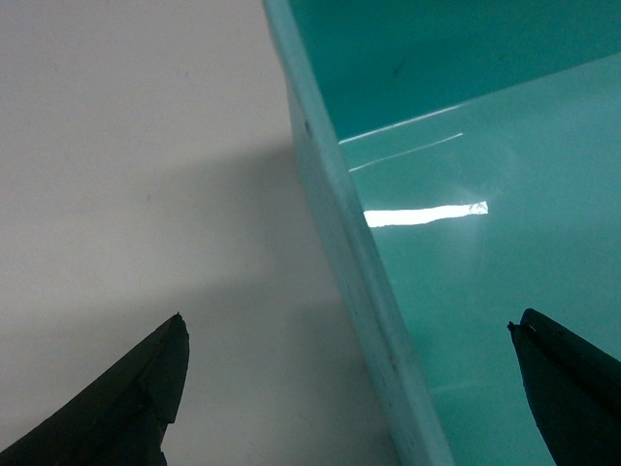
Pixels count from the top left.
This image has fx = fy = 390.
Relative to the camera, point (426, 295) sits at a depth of 164 mm.
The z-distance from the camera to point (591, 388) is 79 mm.
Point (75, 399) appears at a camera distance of 71 mm.
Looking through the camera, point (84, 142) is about 173 mm away.
